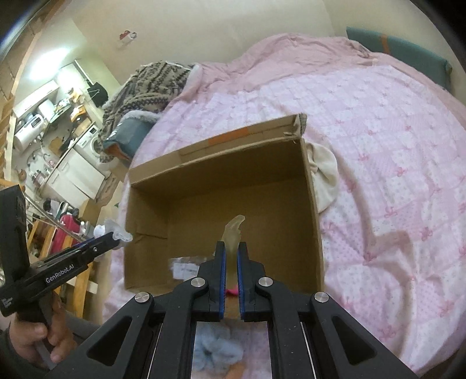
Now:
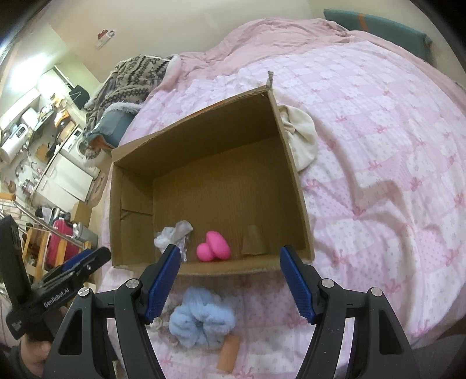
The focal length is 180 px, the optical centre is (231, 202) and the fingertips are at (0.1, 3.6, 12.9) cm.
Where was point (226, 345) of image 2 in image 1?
[231, 371]
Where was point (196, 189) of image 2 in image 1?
[215, 220]
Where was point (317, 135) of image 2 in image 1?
[338, 175]
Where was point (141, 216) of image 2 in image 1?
[156, 240]
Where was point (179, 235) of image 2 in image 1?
[194, 265]
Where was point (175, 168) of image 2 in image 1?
[194, 195]
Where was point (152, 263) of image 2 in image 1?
[163, 285]
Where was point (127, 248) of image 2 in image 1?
[140, 271]
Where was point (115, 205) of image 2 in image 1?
[130, 228]
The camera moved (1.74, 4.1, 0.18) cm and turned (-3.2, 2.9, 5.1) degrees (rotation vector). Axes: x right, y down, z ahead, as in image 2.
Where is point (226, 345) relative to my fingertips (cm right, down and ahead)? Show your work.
Same point in image 1: (231, 371)
Lens distortion: too large to triangulate
Depth ~ 16.9 cm
Right of the camera ~ -0.6 cm
Down from the camera ~ 17.6 cm
From the fingertips = (right, down, depth) - fingertips = (-0.6, 17.6, 16.9) - (0.1, 3.6, 12.9) = (-0.7, 14.0, 4.0) cm
Between the fingers? no
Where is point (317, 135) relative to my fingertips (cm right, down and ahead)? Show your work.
Same point in image 1: (338, 175)
Lens distortion: too large to triangulate
Depth ~ 27.3 cm
Right of the camera ~ 14.9 cm
Down from the camera ~ -11.6 cm
From the fingertips = (right, down, depth) - fingertips = (14.9, -11.6, 27.3) - (0.1, 3.6, 12.9) = (14.8, -15.2, 14.4) cm
Between the fingers? no
